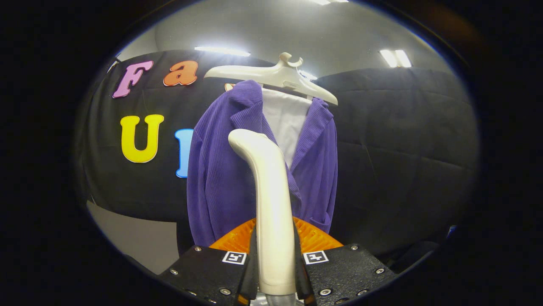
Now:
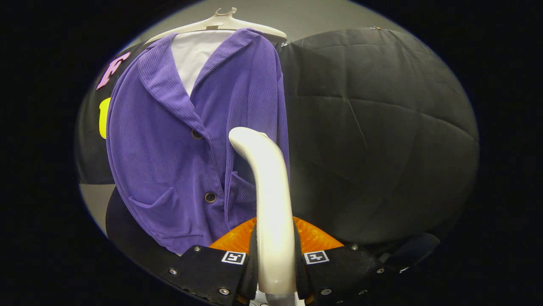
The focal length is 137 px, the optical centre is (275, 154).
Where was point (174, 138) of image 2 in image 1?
hidden
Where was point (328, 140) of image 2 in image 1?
[349, 179]
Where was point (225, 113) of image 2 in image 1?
[311, 184]
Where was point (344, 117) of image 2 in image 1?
[362, 161]
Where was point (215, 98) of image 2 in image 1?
[306, 174]
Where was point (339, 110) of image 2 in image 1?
[358, 155]
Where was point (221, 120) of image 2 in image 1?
[308, 188]
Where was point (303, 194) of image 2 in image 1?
hidden
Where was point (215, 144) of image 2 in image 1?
[303, 202]
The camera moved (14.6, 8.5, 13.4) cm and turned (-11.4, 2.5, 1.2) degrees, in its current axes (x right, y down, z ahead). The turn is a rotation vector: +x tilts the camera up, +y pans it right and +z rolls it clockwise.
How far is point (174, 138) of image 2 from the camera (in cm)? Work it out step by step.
Match in image 1: hidden, so can't triangulate
Depth by eye ≈ 16.3 cm
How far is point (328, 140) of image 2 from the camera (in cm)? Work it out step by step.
Match in image 1: (349, 179)
Lens distortion: too large to triangulate
Depth by eye ≈ 58.8 cm
